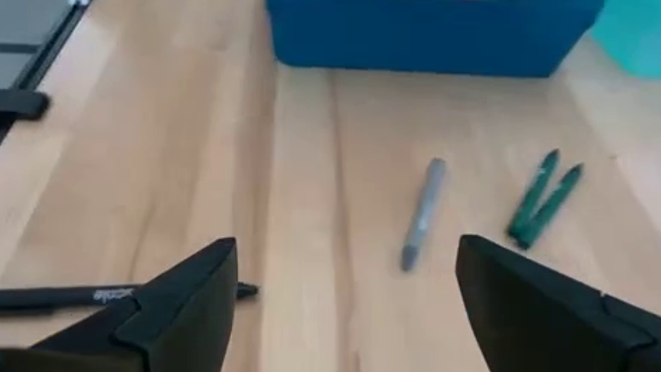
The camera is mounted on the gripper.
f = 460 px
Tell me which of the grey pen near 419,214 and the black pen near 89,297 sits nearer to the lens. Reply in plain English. The black pen, I think.
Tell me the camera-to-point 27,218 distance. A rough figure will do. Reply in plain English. Roughly 0.26m.
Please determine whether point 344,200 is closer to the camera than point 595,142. yes
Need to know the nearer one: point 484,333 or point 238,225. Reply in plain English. Point 484,333 is closer to the camera.
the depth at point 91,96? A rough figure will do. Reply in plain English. Roughly 0.33m from the viewpoint.
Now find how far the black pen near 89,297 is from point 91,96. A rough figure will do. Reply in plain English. Best guess: 0.18m.
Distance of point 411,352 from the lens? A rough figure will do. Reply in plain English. Around 0.23m.
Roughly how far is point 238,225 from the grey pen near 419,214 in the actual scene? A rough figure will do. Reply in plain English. I'd say 0.11m.
